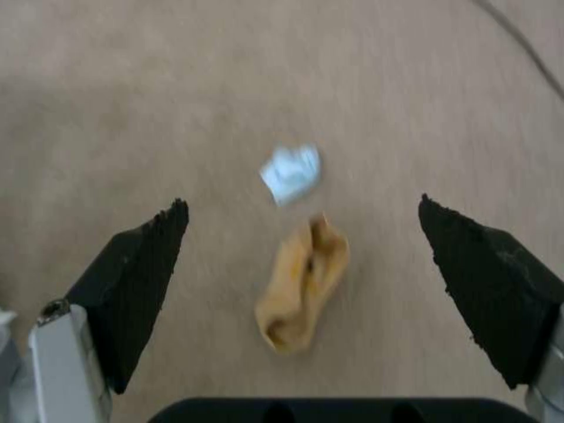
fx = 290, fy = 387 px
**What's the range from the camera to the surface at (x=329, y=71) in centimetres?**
67 centimetres

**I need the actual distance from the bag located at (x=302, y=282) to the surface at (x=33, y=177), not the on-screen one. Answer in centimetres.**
62 centimetres

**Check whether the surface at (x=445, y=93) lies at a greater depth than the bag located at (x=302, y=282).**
yep

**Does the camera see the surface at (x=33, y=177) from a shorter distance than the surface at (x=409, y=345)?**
nope

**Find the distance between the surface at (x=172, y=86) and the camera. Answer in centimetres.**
70 centimetres

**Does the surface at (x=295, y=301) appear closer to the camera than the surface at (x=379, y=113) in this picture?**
yep

